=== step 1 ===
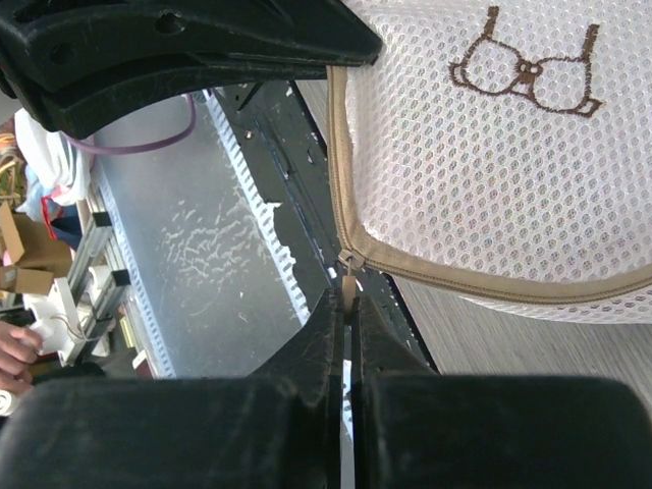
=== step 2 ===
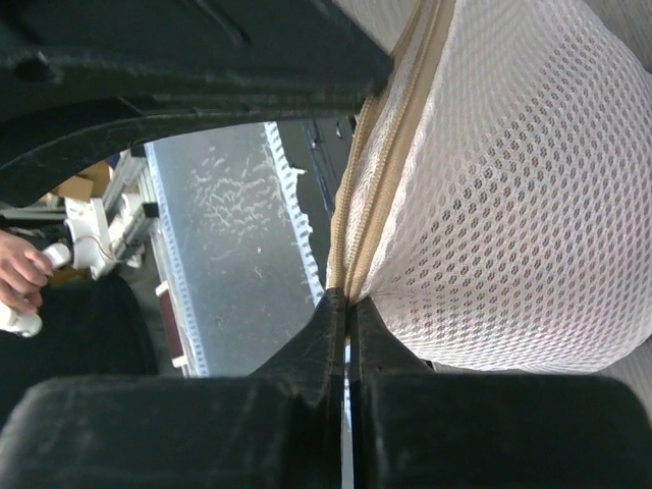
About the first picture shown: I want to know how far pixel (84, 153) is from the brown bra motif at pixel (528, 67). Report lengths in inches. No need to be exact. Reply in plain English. About 31 inches, straight-line.
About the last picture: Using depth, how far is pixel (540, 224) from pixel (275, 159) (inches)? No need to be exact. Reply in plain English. It comes to 16 inches.
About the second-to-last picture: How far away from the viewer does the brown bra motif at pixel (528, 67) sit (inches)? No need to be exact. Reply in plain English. Approximately 6 inches.
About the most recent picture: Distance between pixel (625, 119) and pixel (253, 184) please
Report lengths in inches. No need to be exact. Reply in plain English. It's about 17 inches.
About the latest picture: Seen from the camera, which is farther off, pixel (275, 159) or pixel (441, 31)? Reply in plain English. Pixel (275, 159) is deeper.
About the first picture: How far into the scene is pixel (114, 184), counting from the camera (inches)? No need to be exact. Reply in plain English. About 30 inches from the camera.
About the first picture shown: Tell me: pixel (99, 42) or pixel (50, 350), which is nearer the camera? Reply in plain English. I'd say pixel (99, 42).
